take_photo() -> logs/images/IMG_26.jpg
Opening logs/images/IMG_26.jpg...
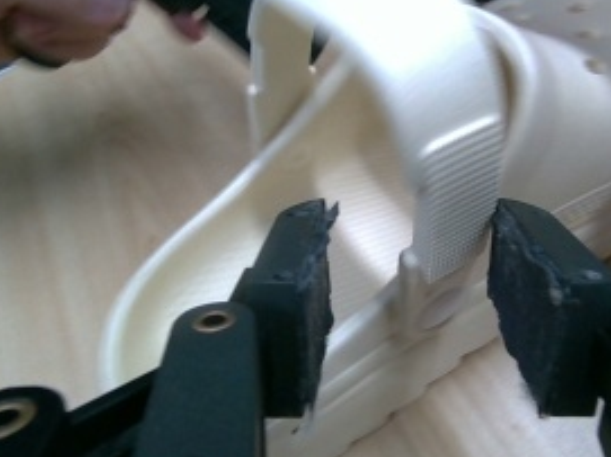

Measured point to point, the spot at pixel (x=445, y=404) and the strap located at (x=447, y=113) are 4.4 in apart.
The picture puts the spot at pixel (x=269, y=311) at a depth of 2.9 in.
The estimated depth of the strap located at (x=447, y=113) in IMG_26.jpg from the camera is 3.9 in.
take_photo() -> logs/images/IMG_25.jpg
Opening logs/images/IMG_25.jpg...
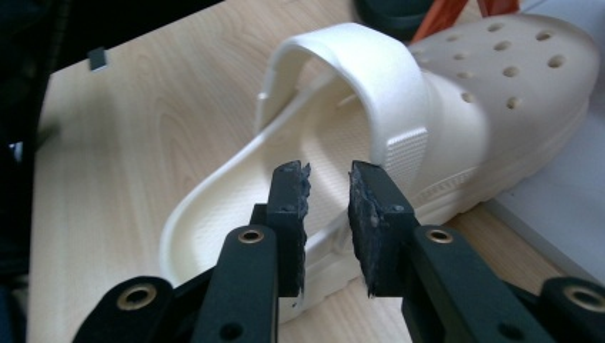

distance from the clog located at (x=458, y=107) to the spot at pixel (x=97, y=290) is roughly 9.6 in
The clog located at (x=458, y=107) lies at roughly 5.6 in from the camera.
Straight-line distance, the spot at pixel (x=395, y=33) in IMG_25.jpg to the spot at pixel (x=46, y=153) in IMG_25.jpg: 13.9 in.
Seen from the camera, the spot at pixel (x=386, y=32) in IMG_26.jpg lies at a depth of 3.9 in.
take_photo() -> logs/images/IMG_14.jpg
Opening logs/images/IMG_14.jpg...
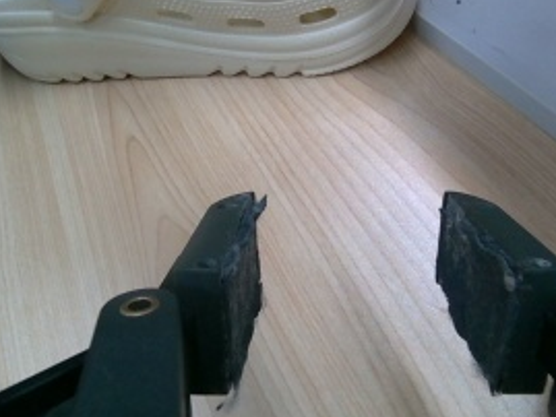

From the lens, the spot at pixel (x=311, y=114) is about 8.7 in away.
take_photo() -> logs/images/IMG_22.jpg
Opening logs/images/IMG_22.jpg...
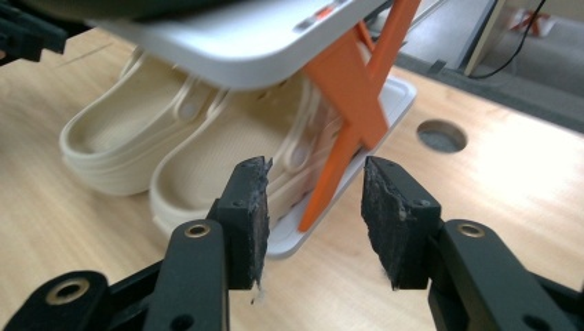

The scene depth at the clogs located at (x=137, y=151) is 9.4 in.
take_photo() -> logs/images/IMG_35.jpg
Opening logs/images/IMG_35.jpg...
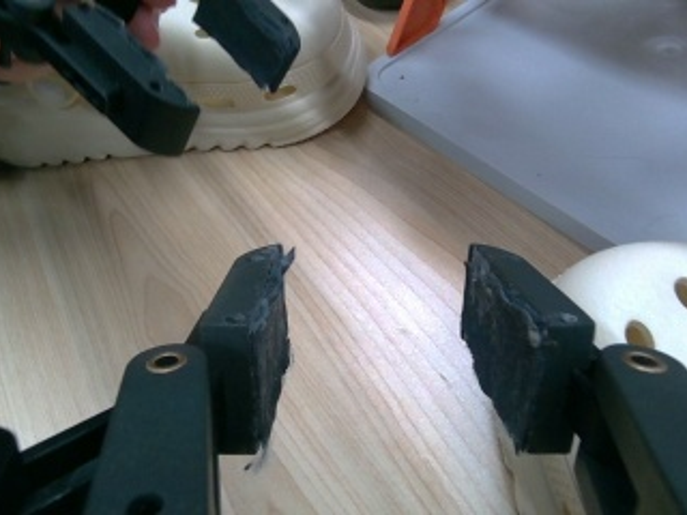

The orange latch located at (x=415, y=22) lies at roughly 11.1 in from the camera.
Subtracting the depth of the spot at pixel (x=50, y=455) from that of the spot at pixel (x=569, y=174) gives 6.2 in.
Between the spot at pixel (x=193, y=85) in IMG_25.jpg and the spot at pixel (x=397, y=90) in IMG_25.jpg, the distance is 10.7 in.
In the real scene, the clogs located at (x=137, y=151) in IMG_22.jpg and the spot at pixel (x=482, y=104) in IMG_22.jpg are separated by 14.2 in, point to point.
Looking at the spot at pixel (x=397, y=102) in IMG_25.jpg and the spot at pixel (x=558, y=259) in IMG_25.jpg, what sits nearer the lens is the spot at pixel (x=397, y=102) in IMG_25.jpg.
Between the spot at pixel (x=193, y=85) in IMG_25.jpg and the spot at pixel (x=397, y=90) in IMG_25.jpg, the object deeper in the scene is the spot at pixel (x=193, y=85) in IMG_25.jpg.
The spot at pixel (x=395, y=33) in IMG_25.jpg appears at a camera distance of 11.5 in.
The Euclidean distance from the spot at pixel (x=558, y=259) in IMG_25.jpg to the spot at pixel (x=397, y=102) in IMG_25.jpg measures 5.9 in.
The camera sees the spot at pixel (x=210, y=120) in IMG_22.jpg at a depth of 9.3 in.
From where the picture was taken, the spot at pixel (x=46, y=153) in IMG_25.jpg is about 11.6 in away.
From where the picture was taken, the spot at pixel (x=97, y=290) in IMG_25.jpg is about 8.1 in away.
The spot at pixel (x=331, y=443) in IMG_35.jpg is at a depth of 6.9 in.
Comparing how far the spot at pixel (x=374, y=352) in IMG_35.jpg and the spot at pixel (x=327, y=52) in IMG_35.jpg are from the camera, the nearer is the spot at pixel (x=374, y=352) in IMG_35.jpg.
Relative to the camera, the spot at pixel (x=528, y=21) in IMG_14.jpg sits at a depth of 8.1 in.
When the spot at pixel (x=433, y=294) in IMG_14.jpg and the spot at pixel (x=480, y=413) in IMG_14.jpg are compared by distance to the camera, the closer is the spot at pixel (x=480, y=413) in IMG_14.jpg.
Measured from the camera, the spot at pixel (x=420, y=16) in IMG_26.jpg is 3.9 in away.
